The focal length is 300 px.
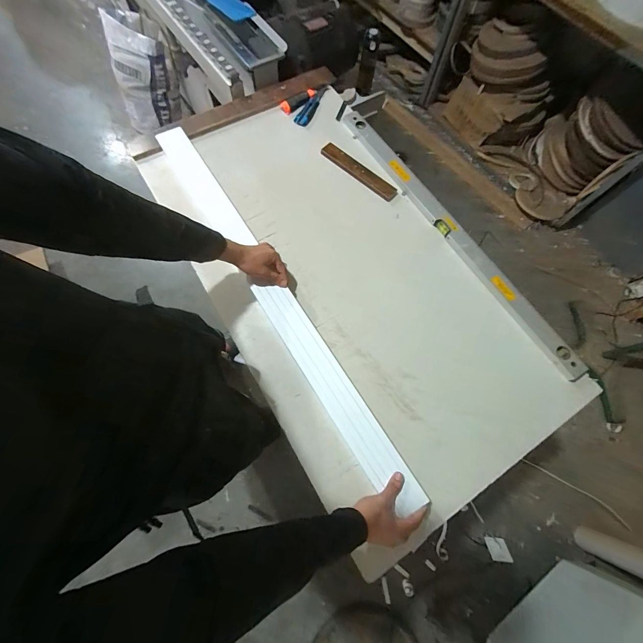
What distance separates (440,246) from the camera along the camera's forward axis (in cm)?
82.1

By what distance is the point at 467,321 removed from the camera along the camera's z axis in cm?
79.9

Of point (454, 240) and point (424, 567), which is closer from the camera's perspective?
point (454, 240)

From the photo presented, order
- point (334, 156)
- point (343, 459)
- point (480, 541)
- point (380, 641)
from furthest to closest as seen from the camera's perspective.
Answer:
point (480, 541) → point (380, 641) → point (334, 156) → point (343, 459)

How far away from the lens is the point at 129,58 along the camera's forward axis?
148.1 centimetres

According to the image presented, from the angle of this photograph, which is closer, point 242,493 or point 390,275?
point 390,275

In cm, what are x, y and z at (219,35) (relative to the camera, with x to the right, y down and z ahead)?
(-34.6, -97.2, 101.0)

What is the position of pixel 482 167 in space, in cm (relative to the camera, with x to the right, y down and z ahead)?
(103.7, -99.3, 190.8)

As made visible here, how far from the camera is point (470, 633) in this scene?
109.6cm

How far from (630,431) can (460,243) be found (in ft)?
4.962

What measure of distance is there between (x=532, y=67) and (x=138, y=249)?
214.3 centimetres

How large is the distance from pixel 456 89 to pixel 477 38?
28.9 cm

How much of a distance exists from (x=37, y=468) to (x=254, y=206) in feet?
2.368

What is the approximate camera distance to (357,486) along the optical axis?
61.1 centimetres

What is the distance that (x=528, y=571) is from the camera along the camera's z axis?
3.718ft

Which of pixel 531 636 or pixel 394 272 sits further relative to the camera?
pixel 531 636

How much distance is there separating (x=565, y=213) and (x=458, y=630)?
2.025 metres

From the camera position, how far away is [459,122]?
1.847m

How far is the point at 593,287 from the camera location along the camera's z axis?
5.488ft

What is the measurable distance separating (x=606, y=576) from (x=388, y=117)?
2670 mm

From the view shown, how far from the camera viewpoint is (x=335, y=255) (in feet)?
2.737

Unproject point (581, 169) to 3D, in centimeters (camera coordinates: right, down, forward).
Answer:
(146.2, -85.7, 166.9)

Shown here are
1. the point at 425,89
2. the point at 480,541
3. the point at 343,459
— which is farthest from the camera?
the point at 425,89
